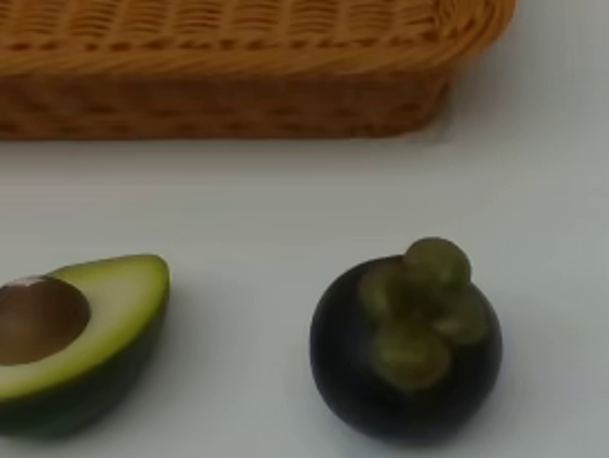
Need depth of the spot at 391,110 from the camera. In m, please. Leave out the unit. -> 0.543
depth from camera for the spot at 587,117
In m, please. Leave out the unit. -> 0.558
Identify whichever of the spot at 119,170 and the spot at 496,452 lies farther from the camera. -> spot at 119,170
